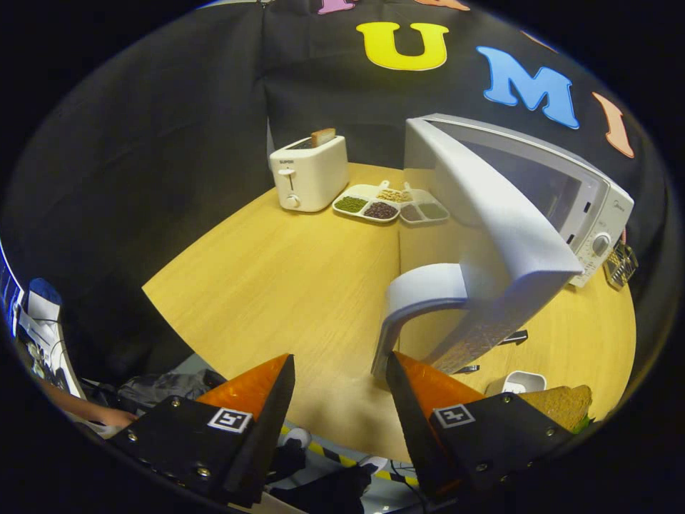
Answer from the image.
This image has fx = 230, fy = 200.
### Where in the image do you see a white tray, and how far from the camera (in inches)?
(390, 208), 20 inches

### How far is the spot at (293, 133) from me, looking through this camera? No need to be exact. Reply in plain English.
Depth: 33 inches.

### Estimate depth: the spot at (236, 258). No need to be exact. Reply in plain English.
It's roughly 17 inches from the lens.

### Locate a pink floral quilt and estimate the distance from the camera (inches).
I can't find the pink floral quilt in this picture.

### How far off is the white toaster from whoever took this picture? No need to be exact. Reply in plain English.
Somewhere near 18 inches.

